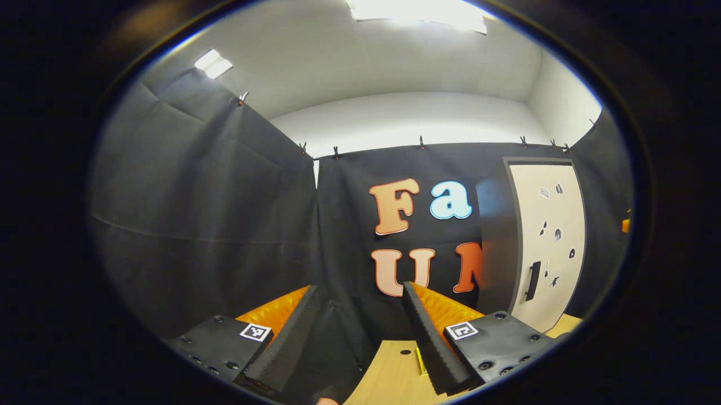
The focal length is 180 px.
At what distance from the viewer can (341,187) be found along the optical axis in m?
1.151

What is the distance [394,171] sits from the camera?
1084mm

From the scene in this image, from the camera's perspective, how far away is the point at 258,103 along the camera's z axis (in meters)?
2.046

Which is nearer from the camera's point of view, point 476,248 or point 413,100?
point 476,248

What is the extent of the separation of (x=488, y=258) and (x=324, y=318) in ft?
2.923

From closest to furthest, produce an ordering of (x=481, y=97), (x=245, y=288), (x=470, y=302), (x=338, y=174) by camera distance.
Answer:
(x=245, y=288) < (x=470, y=302) < (x=338, y=174) < (x=481, y=97)

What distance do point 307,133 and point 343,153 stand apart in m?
1.358

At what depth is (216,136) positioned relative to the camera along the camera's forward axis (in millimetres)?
393

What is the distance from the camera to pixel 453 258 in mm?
819

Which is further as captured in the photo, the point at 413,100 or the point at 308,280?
the point at 413,100

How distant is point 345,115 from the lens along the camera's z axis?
6.978 feet

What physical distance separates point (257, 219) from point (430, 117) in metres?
2.100

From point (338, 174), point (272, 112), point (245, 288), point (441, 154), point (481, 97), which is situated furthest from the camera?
point (272, 112)

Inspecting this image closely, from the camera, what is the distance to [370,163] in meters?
1.146

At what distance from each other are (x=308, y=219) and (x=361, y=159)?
57.1cm

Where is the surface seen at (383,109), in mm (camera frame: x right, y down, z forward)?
(305, -1373, 1977)

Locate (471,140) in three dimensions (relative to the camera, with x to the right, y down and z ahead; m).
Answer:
(0.772, -0.509, 0.993)

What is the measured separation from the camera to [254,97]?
1.876 meters

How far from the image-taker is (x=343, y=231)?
1.065 meters

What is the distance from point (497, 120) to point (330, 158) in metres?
2.138

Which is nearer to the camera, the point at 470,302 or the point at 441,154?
the point at 470,302

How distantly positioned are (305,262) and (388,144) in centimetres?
99.2

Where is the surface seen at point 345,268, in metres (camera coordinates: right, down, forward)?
(-0.086, 0.417, 0.991)
